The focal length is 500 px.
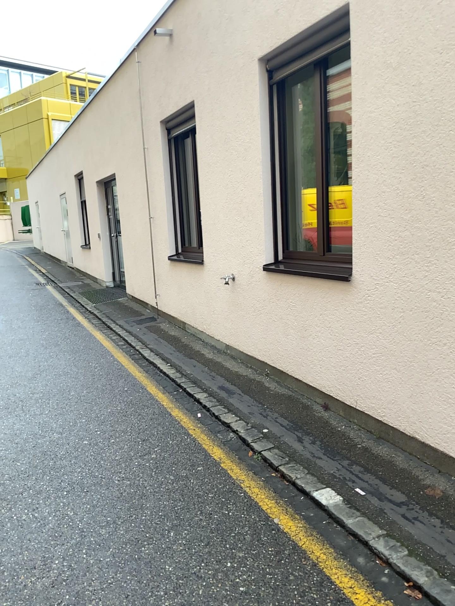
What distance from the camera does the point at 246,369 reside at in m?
4.77

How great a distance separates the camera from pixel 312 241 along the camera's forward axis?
4039mm

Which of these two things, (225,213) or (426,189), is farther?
(225,213)

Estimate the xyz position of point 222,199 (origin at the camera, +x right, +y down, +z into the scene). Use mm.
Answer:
(-37, -964, 4973)

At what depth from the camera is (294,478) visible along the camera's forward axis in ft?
9.67

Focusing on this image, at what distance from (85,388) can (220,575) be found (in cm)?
267

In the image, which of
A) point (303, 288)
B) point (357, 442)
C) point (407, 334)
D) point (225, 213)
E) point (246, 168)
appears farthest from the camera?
point (225, 213)

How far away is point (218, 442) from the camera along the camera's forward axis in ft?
11.3

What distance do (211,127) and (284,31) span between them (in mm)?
1326

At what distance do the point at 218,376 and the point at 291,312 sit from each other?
102 cm

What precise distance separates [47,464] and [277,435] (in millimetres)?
1512

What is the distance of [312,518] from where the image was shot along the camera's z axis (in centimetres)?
256

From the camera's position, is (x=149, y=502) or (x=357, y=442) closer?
(x=149, y=502)

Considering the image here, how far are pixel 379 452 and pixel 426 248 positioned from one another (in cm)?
129

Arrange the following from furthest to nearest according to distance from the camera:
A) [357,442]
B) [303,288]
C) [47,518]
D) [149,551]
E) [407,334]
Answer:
1. [303,288]
2. [357,442]
3. [407,334]
4. [47,518]
5. [149,551]

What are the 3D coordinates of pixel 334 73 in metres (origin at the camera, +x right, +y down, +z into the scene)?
(0.75, -1.56, 3.53)

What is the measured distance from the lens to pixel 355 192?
322cm

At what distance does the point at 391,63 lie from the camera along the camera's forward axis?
2.87 meters

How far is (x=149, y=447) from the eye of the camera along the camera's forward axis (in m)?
3.40

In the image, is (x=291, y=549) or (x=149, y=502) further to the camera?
(x=149, y=502)

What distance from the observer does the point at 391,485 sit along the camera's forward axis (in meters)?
2.77

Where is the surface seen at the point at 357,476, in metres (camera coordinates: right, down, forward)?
(0.75, 1.03, 2.89)

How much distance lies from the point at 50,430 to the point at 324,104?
122 inches
